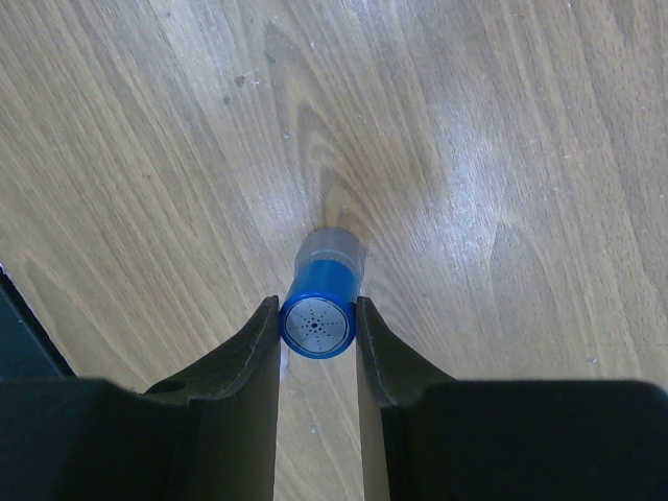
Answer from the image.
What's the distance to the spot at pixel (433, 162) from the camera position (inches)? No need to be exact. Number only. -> 7
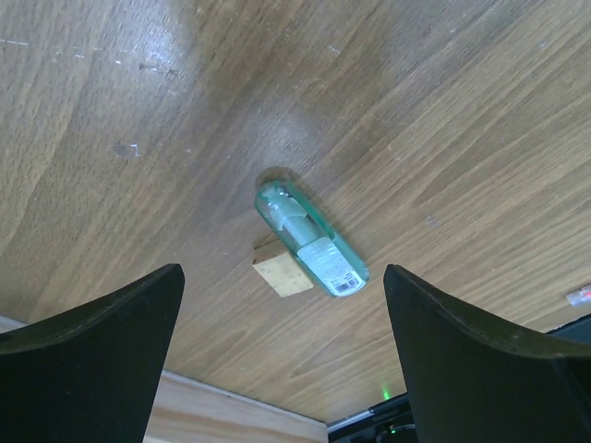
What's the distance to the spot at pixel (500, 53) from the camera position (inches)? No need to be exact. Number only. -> 5
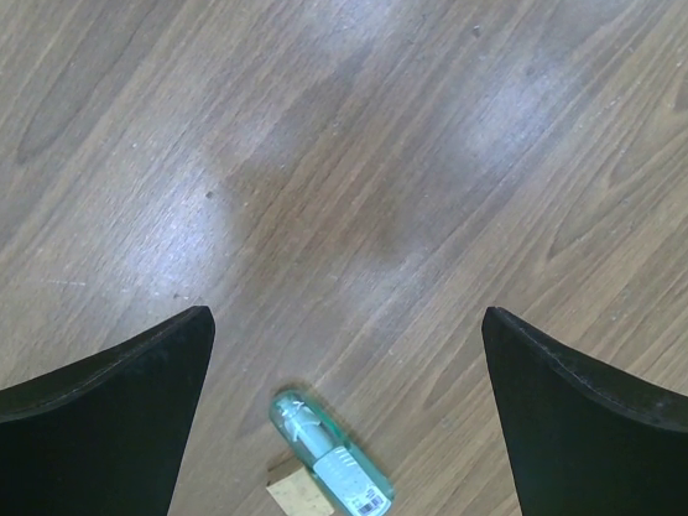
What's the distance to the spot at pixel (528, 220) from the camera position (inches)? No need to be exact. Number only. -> 9
